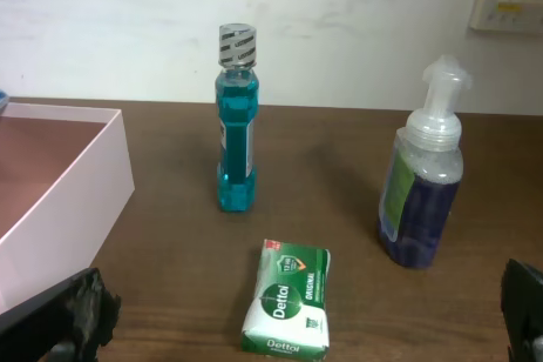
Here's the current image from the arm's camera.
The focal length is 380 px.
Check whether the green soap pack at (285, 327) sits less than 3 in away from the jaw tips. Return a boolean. False
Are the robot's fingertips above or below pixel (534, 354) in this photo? Above.
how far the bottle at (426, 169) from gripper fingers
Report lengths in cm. 22.7 cm.
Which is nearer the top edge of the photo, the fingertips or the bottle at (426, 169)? The bottle at (426, 169).
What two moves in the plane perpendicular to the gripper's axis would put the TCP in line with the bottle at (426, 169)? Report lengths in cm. 10.5 cm right, then 6.6 cm down.
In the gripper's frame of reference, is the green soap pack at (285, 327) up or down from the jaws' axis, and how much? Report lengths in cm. 13.3 cm down.
